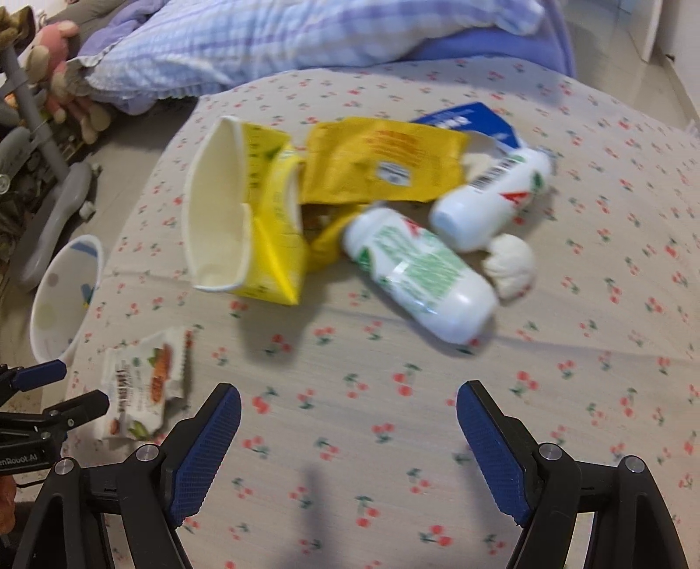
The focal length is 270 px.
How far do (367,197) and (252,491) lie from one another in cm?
19.0

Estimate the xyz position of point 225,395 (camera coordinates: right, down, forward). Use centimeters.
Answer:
(-4.2, 3.6, 9.0)

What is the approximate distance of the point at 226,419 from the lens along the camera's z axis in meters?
0.09

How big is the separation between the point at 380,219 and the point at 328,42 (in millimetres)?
258

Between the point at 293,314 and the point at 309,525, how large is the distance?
0.432 ft

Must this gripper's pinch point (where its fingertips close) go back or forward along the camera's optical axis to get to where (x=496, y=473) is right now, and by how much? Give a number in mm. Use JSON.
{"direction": "back", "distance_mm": 62}

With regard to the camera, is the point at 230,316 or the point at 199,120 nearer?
the point at 230,316

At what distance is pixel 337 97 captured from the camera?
0.822ft

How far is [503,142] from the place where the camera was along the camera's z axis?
17.5 centimetres

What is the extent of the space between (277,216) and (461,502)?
0.19 m

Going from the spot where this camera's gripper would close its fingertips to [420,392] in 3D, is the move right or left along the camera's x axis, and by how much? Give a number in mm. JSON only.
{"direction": "right", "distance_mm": 39}

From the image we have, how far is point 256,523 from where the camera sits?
133 mm

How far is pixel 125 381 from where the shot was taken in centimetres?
16.6

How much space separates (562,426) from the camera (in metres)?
0.12

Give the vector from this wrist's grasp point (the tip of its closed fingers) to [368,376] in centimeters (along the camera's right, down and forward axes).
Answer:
(1.1, 1.1, 2.8)

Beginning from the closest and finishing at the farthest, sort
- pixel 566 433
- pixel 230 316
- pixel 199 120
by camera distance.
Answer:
pixel 566 433, pixel 230 316, pixel 199 120

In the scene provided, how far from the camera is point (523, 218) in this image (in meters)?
0.17

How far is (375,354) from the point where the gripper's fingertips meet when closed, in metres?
0.04

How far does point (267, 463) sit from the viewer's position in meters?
0.15

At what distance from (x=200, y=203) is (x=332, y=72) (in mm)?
248

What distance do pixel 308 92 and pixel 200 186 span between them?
7.92 inches

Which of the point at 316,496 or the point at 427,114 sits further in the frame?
the point at 427,114

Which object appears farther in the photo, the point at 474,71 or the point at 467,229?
the point at 474,71

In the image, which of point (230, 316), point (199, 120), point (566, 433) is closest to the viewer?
point (566, 433)

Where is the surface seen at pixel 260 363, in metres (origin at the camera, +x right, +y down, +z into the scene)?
(-0.053, 0.045, 0.171)

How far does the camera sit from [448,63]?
0.24m

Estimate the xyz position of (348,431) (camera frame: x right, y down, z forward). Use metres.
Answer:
(0.001, 0.078, 0.147)
